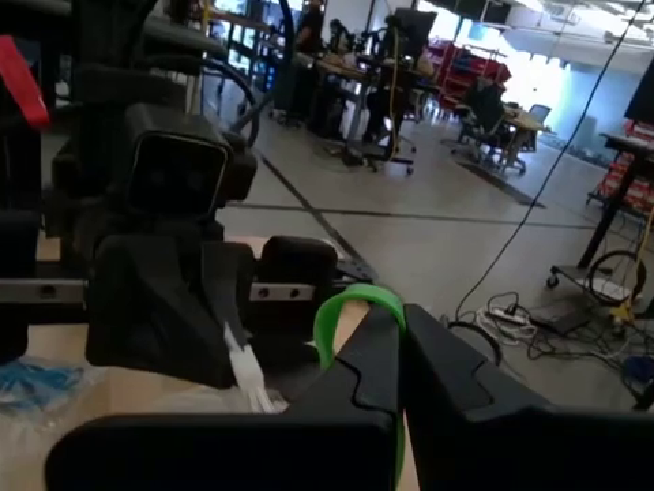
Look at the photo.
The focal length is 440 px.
Q1. How far is the spot at column 120, row 392 from me, looking through this camera? Give it in feet. Number only.
A1. 1.4

Q2. distance camera the spot at column 42, row 270
Give it in feet. Number only.
A2. 0.6

Q3. Please report the distance between the lens and the spot at column 333, row 205. Give it in feet. Number only.
A3. 10.3

